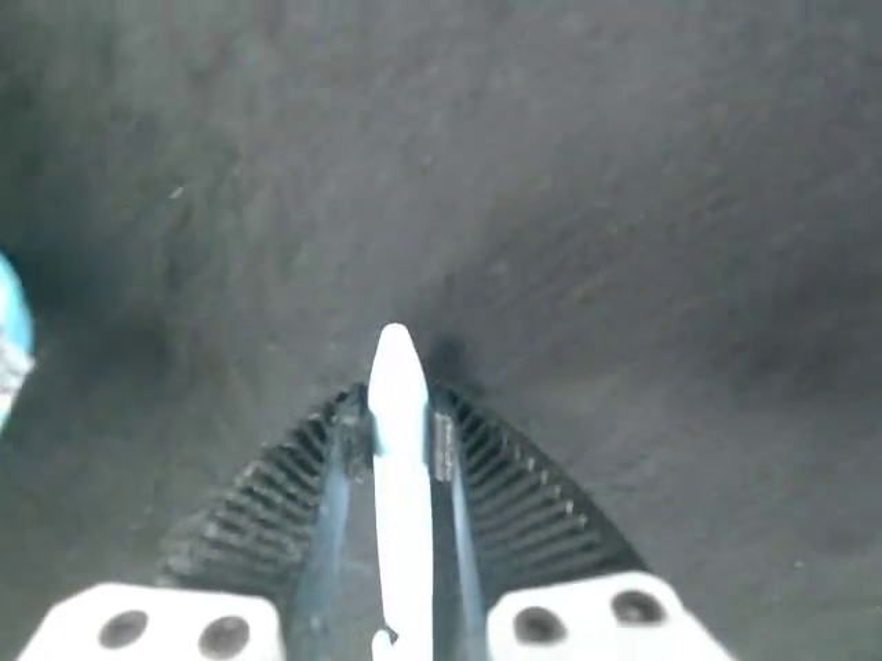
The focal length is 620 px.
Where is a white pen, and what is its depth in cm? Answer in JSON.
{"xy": [396, 389], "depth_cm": 12.2}
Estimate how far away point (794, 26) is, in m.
0.10
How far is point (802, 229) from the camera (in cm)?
11.8
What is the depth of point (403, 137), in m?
0.12
